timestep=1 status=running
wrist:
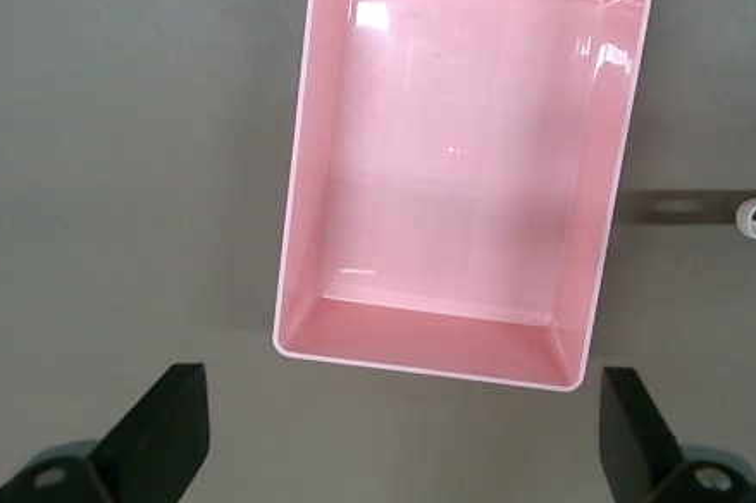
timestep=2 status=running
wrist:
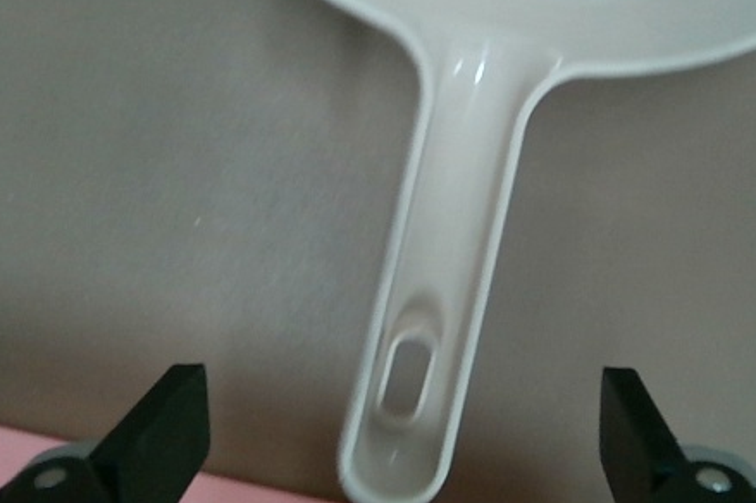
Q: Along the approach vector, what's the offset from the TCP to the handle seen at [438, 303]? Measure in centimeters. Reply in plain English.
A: Something like 2.7 centimetres.
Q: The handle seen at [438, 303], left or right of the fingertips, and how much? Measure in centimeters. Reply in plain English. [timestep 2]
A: Roughly 0.8 centimetres right for the handle seen at [438, 303].
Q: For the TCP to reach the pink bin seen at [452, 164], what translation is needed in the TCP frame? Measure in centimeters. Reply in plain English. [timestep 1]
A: The pink bin seen at [452, 164] is 1.5 centimetres right, 1.6 centimetres up and 42.7 centimetres forward.
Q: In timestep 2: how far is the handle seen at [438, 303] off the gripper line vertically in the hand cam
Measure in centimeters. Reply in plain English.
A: It's 1.7 centimetres up.
